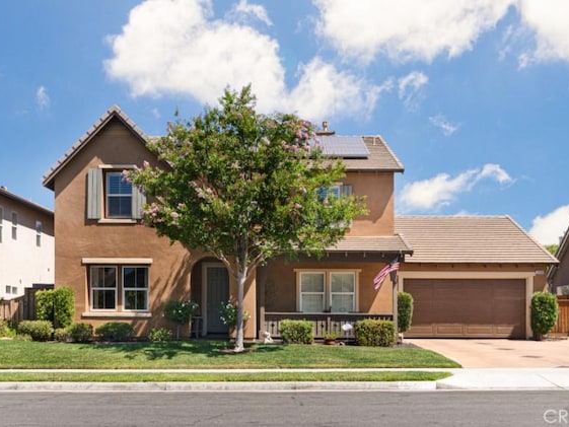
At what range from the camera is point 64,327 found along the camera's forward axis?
841 inches

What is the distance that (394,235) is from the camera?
23.3 meters

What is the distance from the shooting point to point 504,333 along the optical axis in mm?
25638

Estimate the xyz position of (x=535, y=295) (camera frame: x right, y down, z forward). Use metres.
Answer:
(9.67, 3.17, 24.94)

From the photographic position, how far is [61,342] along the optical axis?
820 inches

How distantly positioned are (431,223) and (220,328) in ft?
36.7

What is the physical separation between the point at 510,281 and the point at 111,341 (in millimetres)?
15463

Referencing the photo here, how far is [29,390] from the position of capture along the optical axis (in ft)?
45.6

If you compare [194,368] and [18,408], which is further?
[194,368]

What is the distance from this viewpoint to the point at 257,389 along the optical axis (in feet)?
45.0

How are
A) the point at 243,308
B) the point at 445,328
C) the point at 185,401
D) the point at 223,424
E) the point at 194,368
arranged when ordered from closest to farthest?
the point at 223,424 → the point at 185,401 → the point at 194,368 → the point at 243,308 → the point at 445,328

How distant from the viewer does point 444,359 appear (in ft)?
55.2

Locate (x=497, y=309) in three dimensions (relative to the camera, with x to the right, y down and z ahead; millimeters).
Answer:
(8482, 3837, 25768)

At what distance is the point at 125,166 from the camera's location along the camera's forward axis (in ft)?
73.1

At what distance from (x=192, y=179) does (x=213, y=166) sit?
98 centimetres

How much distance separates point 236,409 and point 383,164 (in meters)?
14.1

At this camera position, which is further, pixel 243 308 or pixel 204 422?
pixel 243 308

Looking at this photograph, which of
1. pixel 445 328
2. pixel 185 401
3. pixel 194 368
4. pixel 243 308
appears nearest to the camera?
pixel 185 401

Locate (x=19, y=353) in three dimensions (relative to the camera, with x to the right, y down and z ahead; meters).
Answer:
(-7.11, 3.76, 17.67)

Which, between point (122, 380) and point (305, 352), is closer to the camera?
point (122, 380)

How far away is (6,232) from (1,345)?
11.1m

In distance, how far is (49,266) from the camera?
3391 cm

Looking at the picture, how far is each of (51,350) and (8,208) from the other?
12.7m
